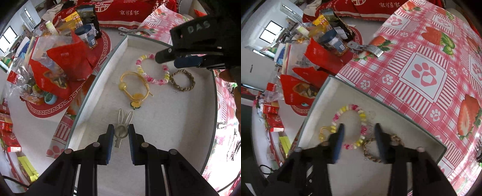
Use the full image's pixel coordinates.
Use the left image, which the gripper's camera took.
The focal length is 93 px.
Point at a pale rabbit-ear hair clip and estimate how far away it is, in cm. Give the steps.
Location: (121, 129)
Edge pixels: (117, 148), (124, 116)
Apparent size = sqrt((124 - 117)^2 + (148 - 116)^2) = 33 px
Actual size ≈ 4.7 cm
Distance = focal length * actual size / apparent size = 93 * 4.7 / 33 = 13.2 cm
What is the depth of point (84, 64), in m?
0.317
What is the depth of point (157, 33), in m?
0.206
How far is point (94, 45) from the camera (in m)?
0.448
